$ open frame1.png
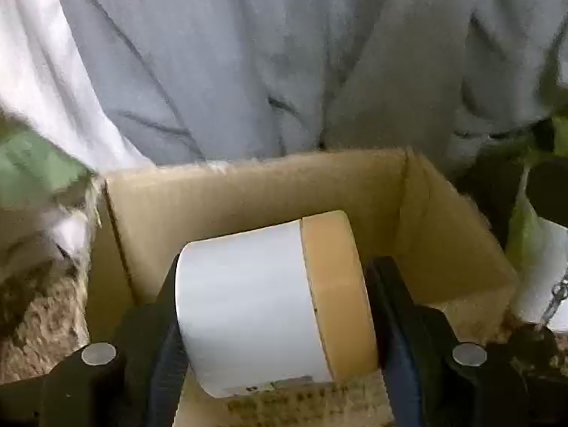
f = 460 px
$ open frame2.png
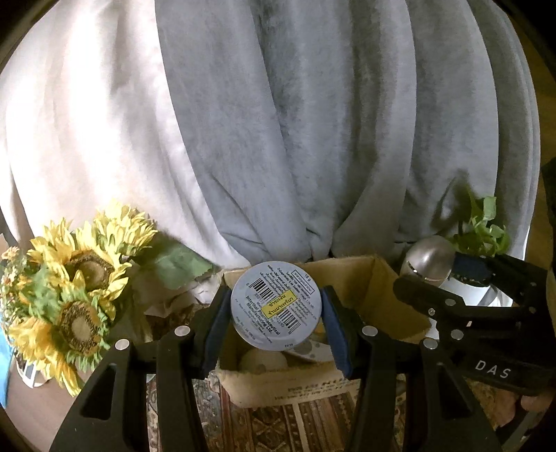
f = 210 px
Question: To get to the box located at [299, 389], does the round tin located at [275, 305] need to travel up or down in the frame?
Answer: down

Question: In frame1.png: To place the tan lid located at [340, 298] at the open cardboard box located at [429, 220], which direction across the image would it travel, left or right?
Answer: right

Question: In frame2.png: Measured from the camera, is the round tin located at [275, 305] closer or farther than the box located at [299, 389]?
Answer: closer

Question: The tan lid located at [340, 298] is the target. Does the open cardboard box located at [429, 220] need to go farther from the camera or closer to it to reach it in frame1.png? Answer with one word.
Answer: closer

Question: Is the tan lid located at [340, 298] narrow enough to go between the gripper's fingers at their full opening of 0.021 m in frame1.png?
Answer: yep

